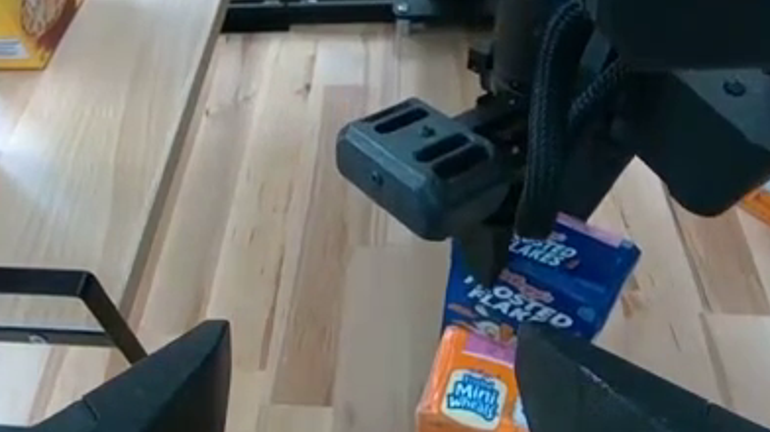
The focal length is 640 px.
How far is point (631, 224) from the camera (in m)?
0.435
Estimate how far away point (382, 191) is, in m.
0.210
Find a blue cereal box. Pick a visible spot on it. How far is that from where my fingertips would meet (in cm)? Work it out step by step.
Where the fingertips would meet: at (383, 352), depth ≈ 11.0 cm
Blue cereal box: at (558, 283), depth ≈ 27.5 cm
Ahead = object depth - fingertip depth = 27.5 - 11.0 = 16.5 cm
Right of the fingertips ≈ 9.1 cm
Down from the fingertips ≈ -0.1 cm
Straight-line distance = sqrt(ahead^2 + right^2 + down^2) = sqrt(16.5^2 + 9.1^2 + (-0.1)^2) = 18.8 cm
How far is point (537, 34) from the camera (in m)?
0.213
